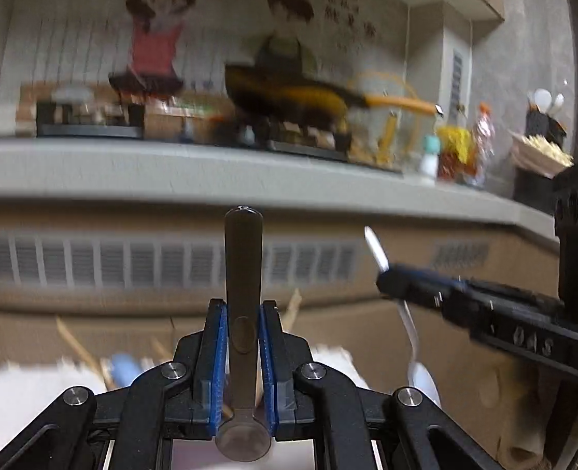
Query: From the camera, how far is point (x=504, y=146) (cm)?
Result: Approx. 93.4 cm
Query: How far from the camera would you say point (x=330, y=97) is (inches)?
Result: Approx. 22.8 in
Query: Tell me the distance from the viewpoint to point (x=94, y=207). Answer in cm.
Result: Approx. 30.9 cm
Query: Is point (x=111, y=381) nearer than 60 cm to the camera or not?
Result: Yes
